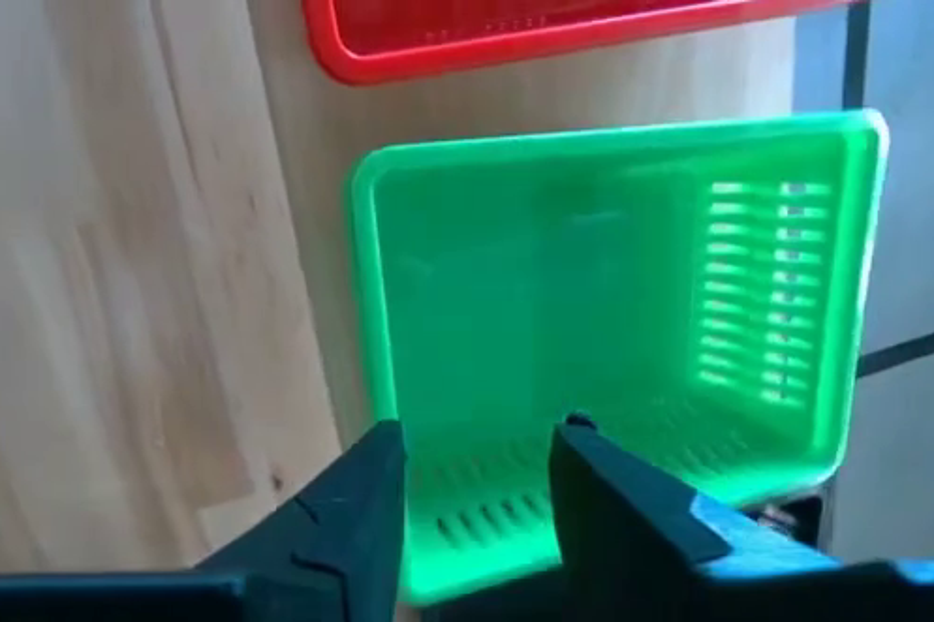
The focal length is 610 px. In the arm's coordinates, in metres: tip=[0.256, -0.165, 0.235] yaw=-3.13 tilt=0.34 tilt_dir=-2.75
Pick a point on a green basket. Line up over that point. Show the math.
Green basket: pixel (619, 299)
Spot straight below the gripper: (300, 275)
Error right in the image ≈ 0.103 m
Error up in the image ≈ 0.004 m
Image right, in the arm's axes = (cos(yaw), sin(yaw)) = (cos(-3.13), sin(-3.13)) = (-1.000, -0.012)
Image up, in the arm's axes = (-sin(yaw), cos(yaw)) = (0.012, -1.000)
Move = error right × image right + error up × image up = 0.103 × (-1.000, -0.012) + 0.004 × (0.012, -1.000) = (-0.103, -0.005) m
Target = tip + move = (0.256, -0.165) + (-0.103, -0.005) = (0.153, -0.170) m
Distance to move = √((-0.103)² + (-0.005)²) = 0.103 m
Lined up before moving (within 0.02 m)? 0.103 ≥ 0.02, so no
